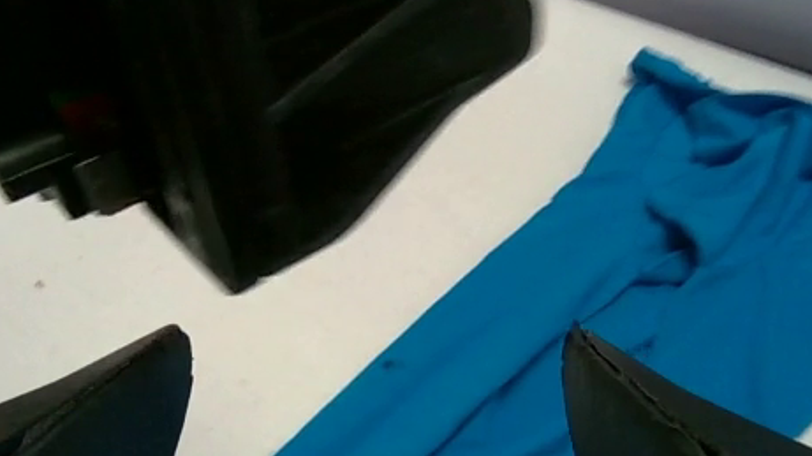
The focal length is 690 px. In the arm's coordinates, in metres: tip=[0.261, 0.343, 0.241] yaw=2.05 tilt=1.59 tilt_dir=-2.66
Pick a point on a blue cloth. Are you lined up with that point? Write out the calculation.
Blue cloth: at (738, 236)
Spot straight below the gripper: (374, 345)
Gap right in the image ≈ 0.209 m
Gap up in the image ≈ 0.209 m
Image right, in the arm's axes = (cos(yaw), sin(yaw)) = (cos(2.05), sin(2.05)) = (-0.461, 0.887)
Image up, in the arm's axes = (-sin(yaw), cos(yaw)) = (-0.887, -0.461)
Move = gap right × image right + gap up × image up = 0.209 × (-0.461, 0.887) + 0.209 × (-0.887, -0.461) = (-0.282, 0.089) m
Goal = tip + move = (0.261, 0.343) + (-0.282, 0.089) = (-0.021, 0.432) m
Length of the move = √((-0.282)² + 0.089²) = 0.296 m
Lined up (within 0.02 m)? 0.296 ≥ 0.02, so no
